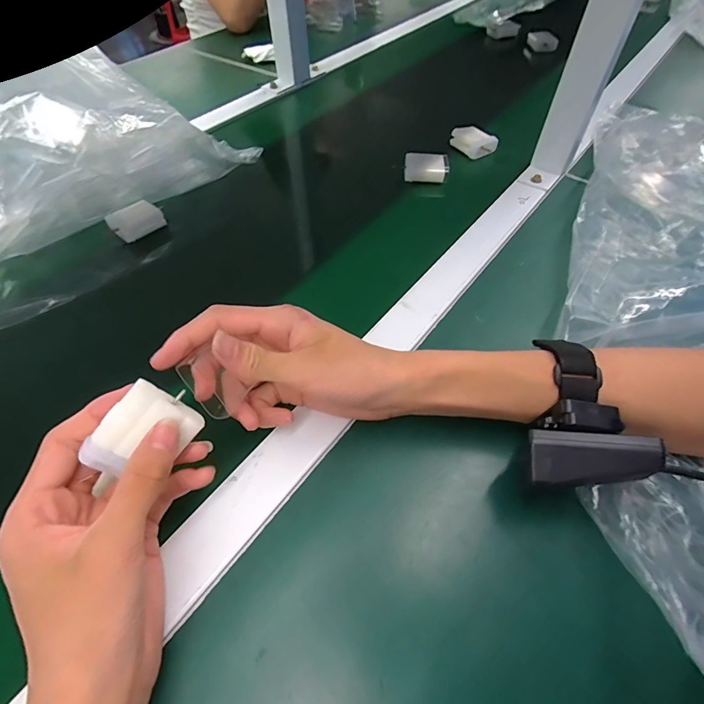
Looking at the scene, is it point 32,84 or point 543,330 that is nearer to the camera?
point 543,330

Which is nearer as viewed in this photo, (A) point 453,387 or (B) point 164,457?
(B) point 164,457

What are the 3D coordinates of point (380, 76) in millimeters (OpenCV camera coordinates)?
(78, -755, 1102)

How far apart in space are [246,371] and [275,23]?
2.045 feet

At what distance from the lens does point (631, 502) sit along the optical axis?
26.0 centimetres

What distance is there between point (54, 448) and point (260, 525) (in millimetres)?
123

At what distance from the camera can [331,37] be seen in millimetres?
842

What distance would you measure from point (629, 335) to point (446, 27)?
103.5 centimetres

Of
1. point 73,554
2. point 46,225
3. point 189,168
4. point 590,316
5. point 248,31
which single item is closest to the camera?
point 73,554

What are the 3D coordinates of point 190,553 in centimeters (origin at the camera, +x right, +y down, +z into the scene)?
(-9.8, 12.2, 24.4)

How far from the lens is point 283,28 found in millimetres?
598

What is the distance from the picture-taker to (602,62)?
1.292 ft

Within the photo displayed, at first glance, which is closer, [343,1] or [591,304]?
[591,304]

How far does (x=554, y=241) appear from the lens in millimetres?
407

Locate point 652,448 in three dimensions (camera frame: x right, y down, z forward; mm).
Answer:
(163, 52, 219)

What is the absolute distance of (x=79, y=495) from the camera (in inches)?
8.56

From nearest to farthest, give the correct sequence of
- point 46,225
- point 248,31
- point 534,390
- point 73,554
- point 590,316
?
point 73,554 < point 534,390 < point 590,316 < point 46,225 < point 248,31

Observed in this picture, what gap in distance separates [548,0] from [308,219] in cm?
119.1

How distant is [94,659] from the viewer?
16.7 centimetres

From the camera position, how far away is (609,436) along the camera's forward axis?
0.226 meters

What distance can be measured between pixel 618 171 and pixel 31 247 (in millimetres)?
639

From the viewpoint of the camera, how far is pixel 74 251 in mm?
472

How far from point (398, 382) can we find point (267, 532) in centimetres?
12.6
